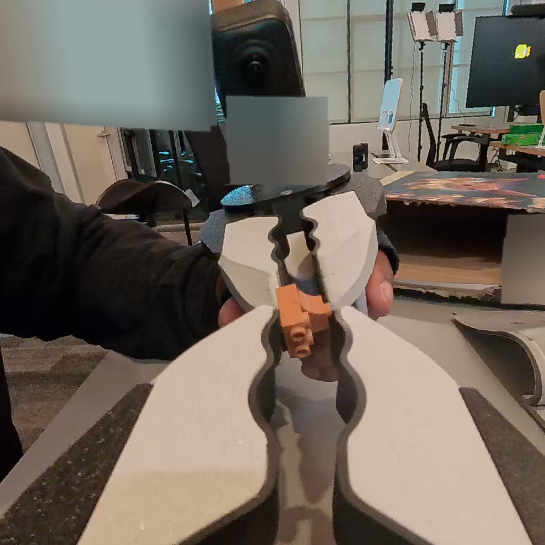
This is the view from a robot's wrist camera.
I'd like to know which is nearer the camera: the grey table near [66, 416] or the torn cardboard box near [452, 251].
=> Closer: the grey table
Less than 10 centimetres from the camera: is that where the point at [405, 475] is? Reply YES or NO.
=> YES
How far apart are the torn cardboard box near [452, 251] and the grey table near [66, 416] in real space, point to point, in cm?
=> Straight line: 48.2 centimetres.
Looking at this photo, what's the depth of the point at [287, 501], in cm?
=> I'd say 21.0 centimetres.
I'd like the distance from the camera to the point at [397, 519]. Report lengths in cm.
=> I'd say 6.1 centimetres.
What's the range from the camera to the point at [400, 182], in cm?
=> Maybe 64.7 centimetres.
